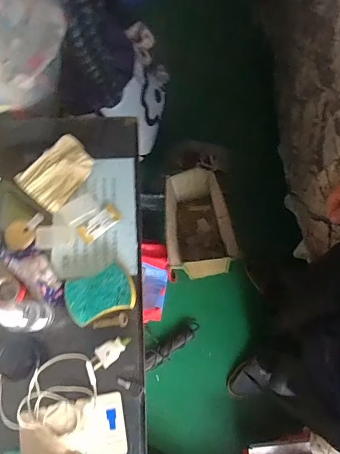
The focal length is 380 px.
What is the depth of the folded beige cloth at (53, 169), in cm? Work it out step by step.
Opposite edges: (30, 198), (86, 150)
True size ≈ 12.7 cm
Size in pixels = √((86 - 30)² + (198 - 150)²) = 74 px
Depth = focal length × true size / size in pixels = 380 × 12.7 / 74 = 65.2 cm
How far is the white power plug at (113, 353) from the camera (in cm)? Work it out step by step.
Opposite edges: (94, 369), (130, 338)
True size ≈ 7.5 cm
Size in pixels = √((130 - 94)² + (369 - 338)²) = 48 px
Depth = focal length × true size / size in pixels = 380 × 7.5 / 48 = 59.4 cm
